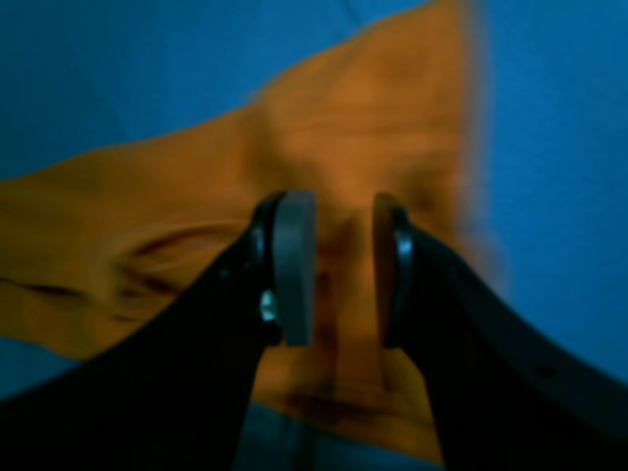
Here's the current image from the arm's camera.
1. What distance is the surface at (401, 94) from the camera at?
~163 millimetres
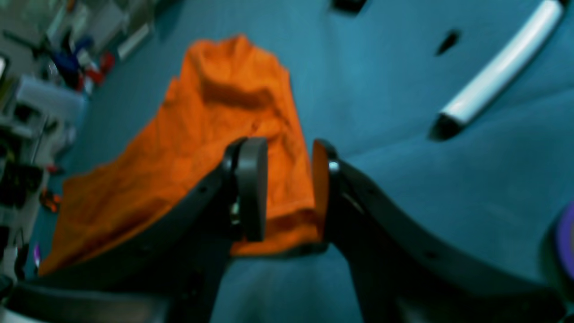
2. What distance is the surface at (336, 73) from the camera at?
~229 millimetres
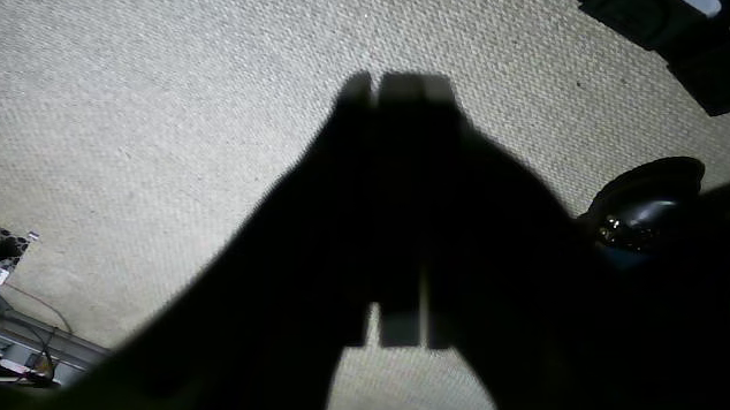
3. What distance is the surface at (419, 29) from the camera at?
~652 millimetres
